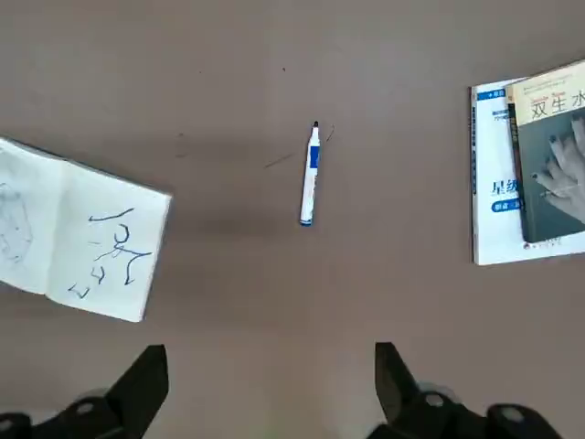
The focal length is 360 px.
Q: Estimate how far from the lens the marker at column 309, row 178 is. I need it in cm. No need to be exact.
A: 46 cm
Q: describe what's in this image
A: A top-down view of a brownish tabletop with an open notebook with handwriting on the left, a marker in the middle, two stacked books on the right, and black gripper parts along the bottom edge.
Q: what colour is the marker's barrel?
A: White with blue markings
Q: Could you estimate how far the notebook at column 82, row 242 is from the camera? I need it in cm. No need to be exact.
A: 50 cm
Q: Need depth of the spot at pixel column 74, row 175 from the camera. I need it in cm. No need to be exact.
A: 47 cm
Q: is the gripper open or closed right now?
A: It's open, with a wide gap between the two black jaws.
